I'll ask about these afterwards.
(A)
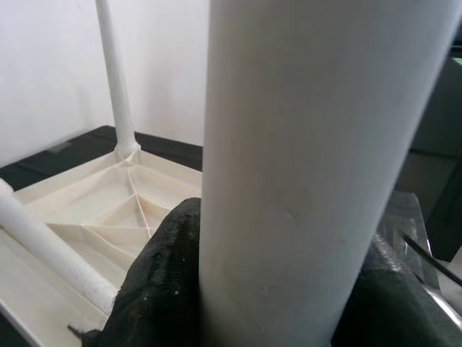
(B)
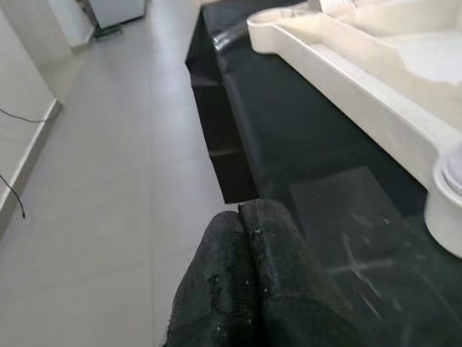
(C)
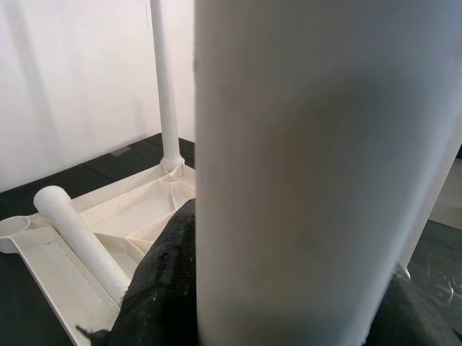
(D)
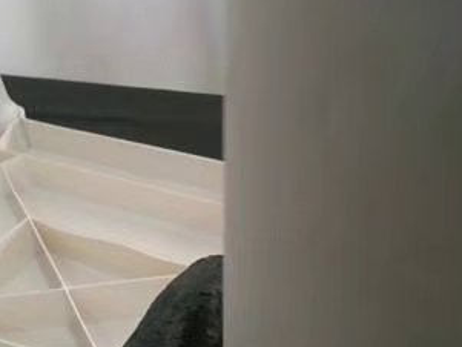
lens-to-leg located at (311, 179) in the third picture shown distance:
5.3cm
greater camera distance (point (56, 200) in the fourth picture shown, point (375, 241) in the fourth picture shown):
point (56, 200) in the fourth picture shown
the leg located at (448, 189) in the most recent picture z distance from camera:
5.6cm
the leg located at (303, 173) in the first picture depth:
5.7cm
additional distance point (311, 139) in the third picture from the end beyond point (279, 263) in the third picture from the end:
19.7cm
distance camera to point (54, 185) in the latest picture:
50.1cm
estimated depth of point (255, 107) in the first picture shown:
5.6cm
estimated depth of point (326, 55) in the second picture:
32.4cm
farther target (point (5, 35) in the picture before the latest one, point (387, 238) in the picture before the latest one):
point (5, 35) in the picture before the latest one
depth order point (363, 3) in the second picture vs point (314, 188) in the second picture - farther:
point (363, 3) in the second picture
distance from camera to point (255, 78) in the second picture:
35.5cm
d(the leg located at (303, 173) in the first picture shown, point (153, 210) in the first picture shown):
40.4cm
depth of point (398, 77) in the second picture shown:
26.1cm
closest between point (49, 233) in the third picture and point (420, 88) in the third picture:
point (420, 88) in the third picture
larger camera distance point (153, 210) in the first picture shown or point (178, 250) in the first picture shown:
point (153, 210) in the first picture shown
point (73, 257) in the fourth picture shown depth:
43.5cm
